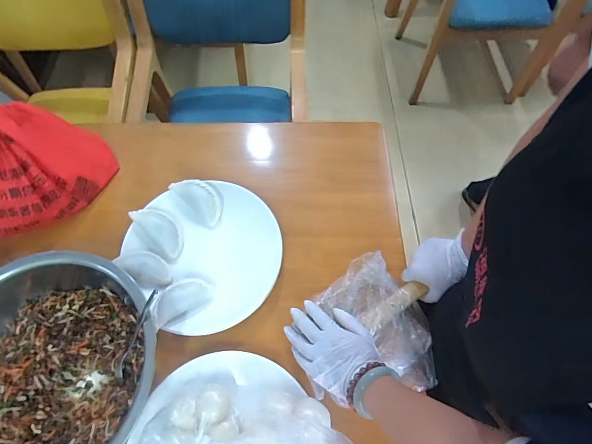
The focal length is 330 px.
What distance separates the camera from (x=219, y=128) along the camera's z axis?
2.458 ft

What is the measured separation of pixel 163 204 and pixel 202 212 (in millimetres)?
80

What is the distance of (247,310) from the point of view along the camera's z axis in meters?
0.582

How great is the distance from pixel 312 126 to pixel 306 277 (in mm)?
362

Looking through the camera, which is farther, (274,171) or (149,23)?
(149,23)

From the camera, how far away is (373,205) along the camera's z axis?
2.270ft

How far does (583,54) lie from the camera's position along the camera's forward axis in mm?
733

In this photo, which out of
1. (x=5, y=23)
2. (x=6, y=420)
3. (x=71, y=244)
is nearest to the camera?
(x=6, y=420)

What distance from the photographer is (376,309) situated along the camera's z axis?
531 millimetres

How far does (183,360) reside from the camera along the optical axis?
0.547m

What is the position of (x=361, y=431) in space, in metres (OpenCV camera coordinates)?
(0.102, 0.330, 0.528)

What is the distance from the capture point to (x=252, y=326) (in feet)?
1.890

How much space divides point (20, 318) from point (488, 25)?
6.510 feet

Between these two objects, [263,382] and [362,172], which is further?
[362,172]

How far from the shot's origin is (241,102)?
1.210 m

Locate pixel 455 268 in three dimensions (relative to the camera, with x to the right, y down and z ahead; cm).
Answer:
(23.7, 6.9, 50.6)

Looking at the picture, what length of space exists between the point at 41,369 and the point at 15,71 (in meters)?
1.652

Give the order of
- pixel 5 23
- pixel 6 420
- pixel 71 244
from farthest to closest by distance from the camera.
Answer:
pixel 5 23, pixel 71 244, pixel 6 420

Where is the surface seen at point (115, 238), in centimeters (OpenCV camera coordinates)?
(-35.7, 3.3, 63.9)

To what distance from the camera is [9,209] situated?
584 millimetres

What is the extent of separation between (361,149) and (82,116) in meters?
1.043

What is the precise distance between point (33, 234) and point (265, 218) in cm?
44.5

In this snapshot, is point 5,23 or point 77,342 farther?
point 5,23
